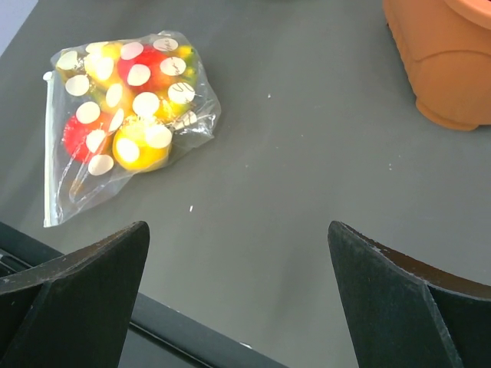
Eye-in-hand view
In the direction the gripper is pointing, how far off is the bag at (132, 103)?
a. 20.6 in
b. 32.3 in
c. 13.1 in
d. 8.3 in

d. 8.3 in

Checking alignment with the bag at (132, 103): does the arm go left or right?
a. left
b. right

a. left

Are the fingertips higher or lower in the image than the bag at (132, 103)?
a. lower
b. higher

a. lower

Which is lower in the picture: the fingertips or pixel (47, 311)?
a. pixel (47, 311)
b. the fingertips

a. pixel (47, 311)

